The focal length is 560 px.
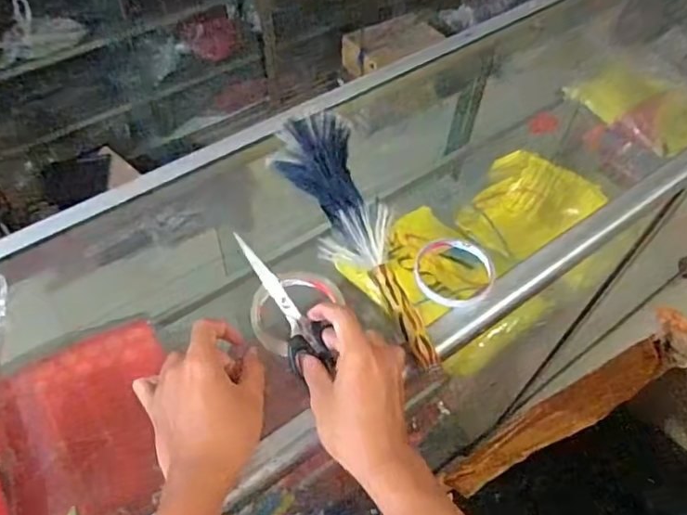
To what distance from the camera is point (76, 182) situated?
172.7 centimetres

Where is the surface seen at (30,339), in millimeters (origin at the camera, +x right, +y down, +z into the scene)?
(-979, 262, 1711)

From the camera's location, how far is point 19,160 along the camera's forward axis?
5.248 feet

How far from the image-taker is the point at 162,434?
0.439 meters

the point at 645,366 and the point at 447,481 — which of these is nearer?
the point at 447,481

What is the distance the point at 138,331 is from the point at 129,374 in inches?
2.38

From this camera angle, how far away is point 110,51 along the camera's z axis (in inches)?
65.84

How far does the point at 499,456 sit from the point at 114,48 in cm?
154.7

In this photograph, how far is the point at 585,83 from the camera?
111.2 centimetres

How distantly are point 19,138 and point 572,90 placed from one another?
1.432 metres

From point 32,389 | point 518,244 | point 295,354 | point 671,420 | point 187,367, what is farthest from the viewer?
point 671,420

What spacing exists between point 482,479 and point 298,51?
1685mm

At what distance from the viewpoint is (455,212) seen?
0.912 meters

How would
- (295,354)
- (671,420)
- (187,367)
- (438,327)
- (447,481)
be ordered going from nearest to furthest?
(187,367), (295,354), (438,327), (447,481), (671,420)

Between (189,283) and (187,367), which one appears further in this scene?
(189,283)

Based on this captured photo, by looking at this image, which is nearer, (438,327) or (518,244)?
(438,327)

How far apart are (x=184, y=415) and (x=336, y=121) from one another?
1.197 feet

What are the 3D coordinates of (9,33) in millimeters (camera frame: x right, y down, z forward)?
(-875, -577, 1494)

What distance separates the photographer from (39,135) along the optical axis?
1.626 meters

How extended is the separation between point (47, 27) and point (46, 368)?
1.254 m

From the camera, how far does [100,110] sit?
1.720 m

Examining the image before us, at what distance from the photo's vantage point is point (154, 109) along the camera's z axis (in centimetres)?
184.0

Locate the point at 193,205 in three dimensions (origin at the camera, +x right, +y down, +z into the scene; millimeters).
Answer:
(-507, -165, 1892)
